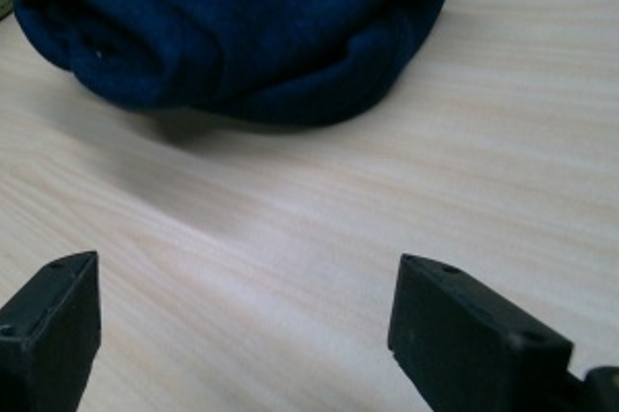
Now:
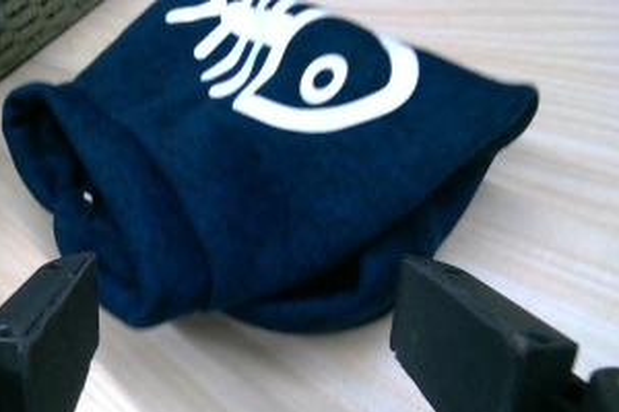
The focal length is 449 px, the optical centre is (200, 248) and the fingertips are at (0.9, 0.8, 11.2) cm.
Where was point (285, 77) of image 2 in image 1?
out of view
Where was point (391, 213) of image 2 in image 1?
[371, 1]
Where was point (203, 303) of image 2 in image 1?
[216, 77]
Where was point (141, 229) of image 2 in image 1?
[157, 22]
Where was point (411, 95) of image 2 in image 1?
out of view
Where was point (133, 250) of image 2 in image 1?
[152, 39]
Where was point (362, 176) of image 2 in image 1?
out of view
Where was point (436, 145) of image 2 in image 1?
out of view
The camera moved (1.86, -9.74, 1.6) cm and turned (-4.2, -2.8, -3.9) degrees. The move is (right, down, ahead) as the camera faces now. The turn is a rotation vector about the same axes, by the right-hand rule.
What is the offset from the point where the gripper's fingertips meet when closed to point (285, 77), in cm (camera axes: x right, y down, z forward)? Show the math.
Match in image 1: out of view, so can't triangulate
Depth by eye ≈ 19.1 cm
Right of the camera = (x - centre x) · depth / focal length = (285 - 200) · 19.1 / 449 = 3.6 cm
Down from the camera = (y - centre y) · depth / focal length = (77 - 248) · 19.1 / 449 = -7.3 cm
From the fingertips = (right, down, depth) - fingertips = (3.6, -7.3, 19.1) - (0.9, 0.8, 11.2) = (2.7, -8.1, 7.9) cm
Would the fingertips close on that exact spot? no
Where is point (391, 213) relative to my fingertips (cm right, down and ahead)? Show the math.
Match in image 1: (371, 1)
Lens distortion: small
Without the rotation = (371, 1) rotated by (4.2, 2.8, 3.9) degrees = (424, -36)
Parallax in y = -36 - 213 = -249 px
Pixels from centre = -36 - 248 = -284 px
Depth = (focal length · move down - pixels from centre · move ahead) / parallax = (449 · (-9.74) - (-284) · 1.6) / (-249) = (-4373.26 - (-454.4)) / (-249) = -3918.86 / (-249) = 15.7 cm
Right of the camera = (x - centre x) · depth / focal length = (391 - 200) · 15.7 / 449 = 6.7 cm
Down from the camera = (y - centre y) · depth / focal length = (213 - 248) · 15.7 / 449 = -1.2 cm
From the fingertips = (right, down, depth) - fingertips = (6.7, -1.2, 15.7) - (0.9, 0.8, 11.2) = (5.8, -2.0, 4.5) cm
Would the fingertips close on that exact spot? no
